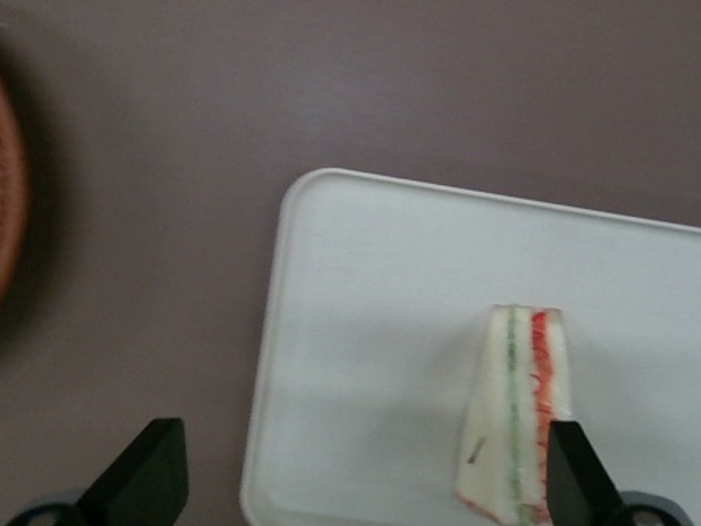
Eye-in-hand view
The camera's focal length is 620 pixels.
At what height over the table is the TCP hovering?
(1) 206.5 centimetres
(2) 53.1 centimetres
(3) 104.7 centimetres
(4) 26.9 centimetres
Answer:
4
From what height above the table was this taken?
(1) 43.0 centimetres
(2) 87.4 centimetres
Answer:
1
